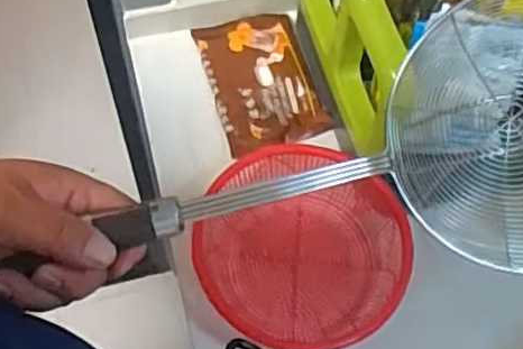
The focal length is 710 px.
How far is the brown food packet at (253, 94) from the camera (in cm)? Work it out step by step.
Edges: (241, 18), (283, 143)
Actual span: about 13.1 cm
Span in pixels = sqrt((283 - 241)^2 + (143 - 18)^2) = 132 px
Distance from the camera = focal length * actual span / span in pixels = 710 * 13.1 / 132 = 70.5 cm
